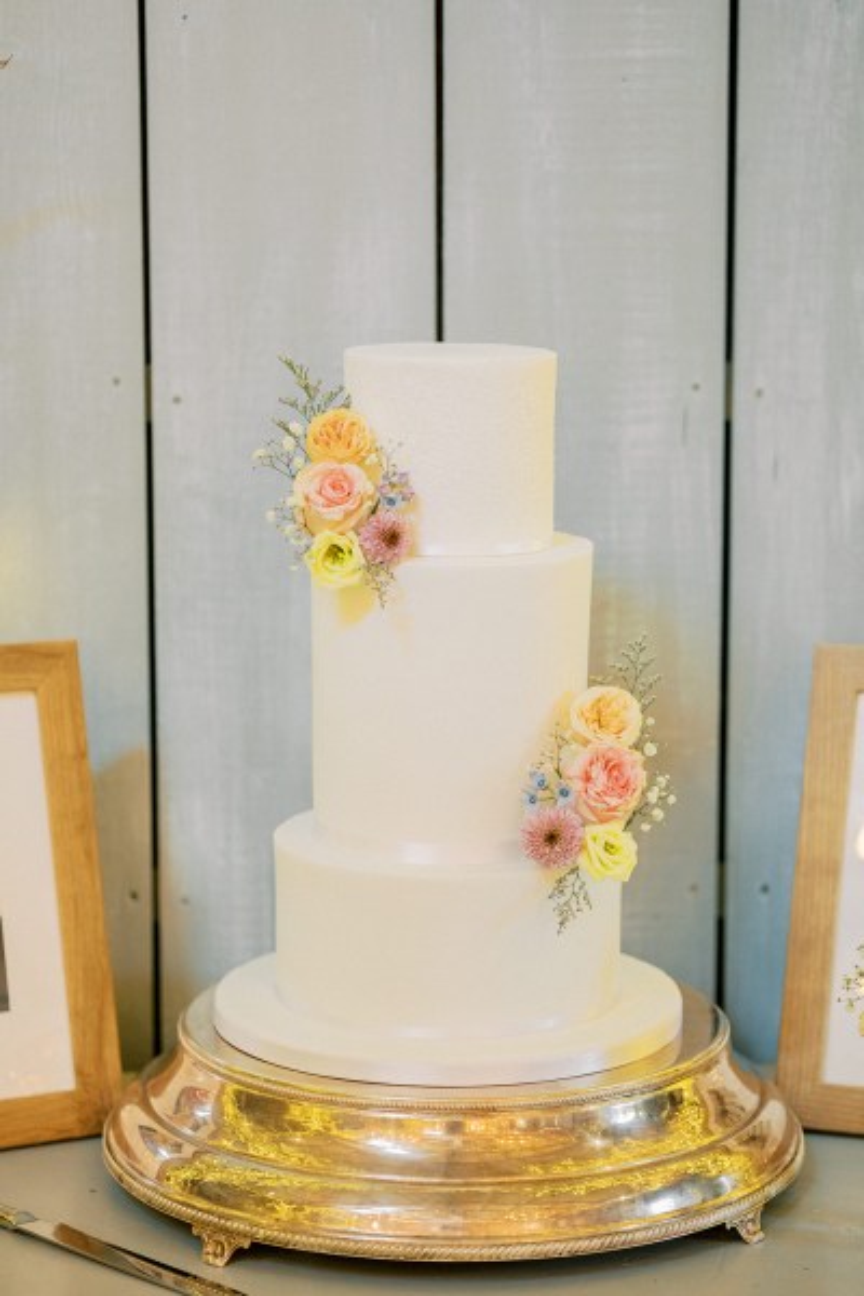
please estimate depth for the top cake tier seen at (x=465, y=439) 2.08 m
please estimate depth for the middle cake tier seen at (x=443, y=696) 2.08 m
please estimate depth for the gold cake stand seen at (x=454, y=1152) 2.03 m
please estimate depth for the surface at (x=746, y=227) 2.32 m
